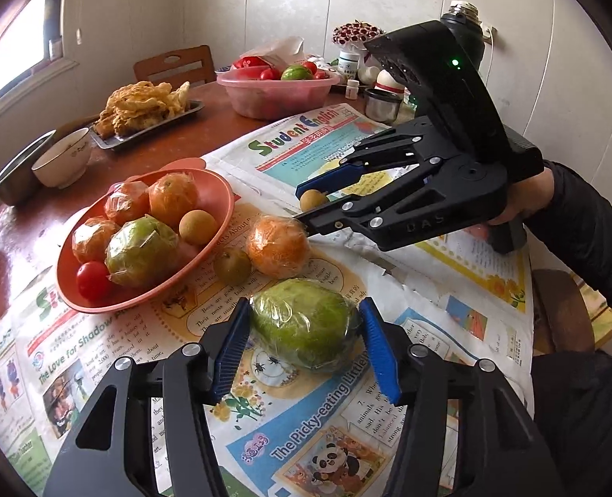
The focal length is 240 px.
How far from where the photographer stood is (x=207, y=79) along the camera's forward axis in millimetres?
926

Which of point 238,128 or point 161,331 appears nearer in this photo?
point 161,331

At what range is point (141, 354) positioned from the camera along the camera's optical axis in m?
0.109

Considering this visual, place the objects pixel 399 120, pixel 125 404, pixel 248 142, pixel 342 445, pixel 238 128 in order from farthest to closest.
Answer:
pixel 399 120
pixel 238 128
pixel 248 142
pixel 342 445
pixel 125 404

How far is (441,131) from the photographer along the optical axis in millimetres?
133

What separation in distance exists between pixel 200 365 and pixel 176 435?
1.26 inches

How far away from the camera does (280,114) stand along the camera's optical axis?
1.078ft

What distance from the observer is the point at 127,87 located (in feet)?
0.913

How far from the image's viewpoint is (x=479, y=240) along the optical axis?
19.9cm

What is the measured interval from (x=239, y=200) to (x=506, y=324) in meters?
0.252

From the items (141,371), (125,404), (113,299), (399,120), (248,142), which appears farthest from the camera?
(399,120)

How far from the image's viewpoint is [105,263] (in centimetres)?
11.8

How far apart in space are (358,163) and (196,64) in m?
1.208

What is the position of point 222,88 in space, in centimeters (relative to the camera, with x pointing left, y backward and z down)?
(22.2, -51.7, -42.3)

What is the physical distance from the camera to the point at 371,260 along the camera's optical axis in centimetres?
17.3

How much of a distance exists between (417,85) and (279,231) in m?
0.114

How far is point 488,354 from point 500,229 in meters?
0.100

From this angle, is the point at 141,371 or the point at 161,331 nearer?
the point at 141,371

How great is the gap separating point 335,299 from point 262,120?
33.3cm

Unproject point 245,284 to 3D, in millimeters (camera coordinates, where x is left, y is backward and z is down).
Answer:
(38, -150, 23)

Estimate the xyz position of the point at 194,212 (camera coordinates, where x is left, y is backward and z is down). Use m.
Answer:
(0.077, -0.154, -0.025)

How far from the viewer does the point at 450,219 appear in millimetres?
107

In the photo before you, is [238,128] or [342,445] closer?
[342,445]
